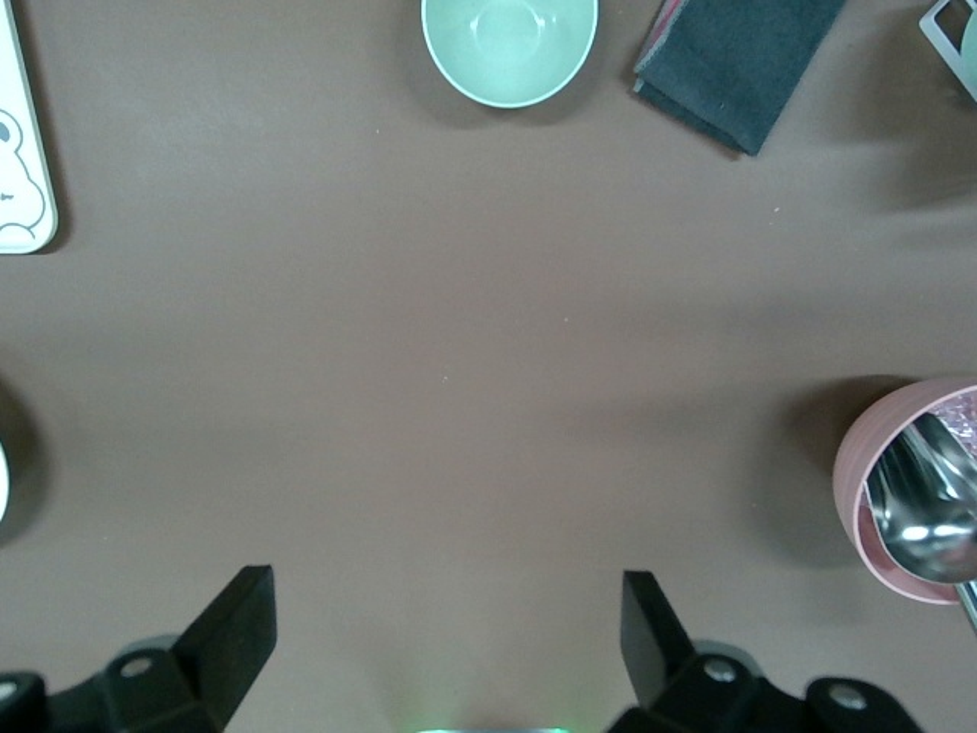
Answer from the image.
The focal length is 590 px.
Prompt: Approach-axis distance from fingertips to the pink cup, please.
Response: Approx. 29.7 centimeters.

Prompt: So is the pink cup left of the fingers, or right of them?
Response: Right.

